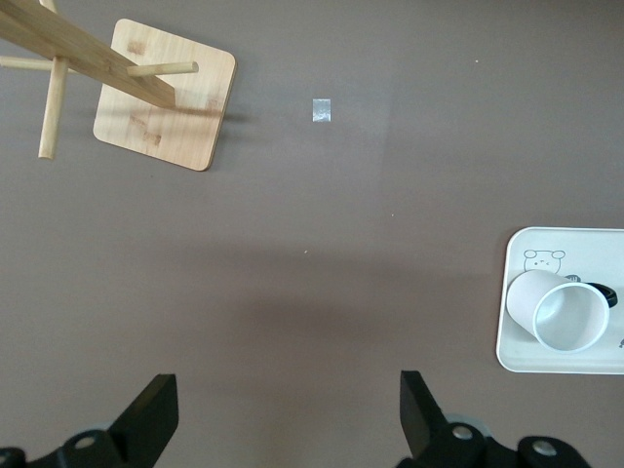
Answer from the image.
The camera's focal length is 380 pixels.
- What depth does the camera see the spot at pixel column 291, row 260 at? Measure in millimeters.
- 542 mm
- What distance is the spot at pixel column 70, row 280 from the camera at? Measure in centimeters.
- 54.6 cm
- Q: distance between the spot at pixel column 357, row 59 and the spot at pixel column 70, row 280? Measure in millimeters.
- 510 mm
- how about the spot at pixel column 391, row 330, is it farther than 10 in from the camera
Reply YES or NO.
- YES
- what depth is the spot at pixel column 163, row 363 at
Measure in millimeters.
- 568 mm
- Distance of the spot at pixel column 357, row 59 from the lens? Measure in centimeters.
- 49.6 cm
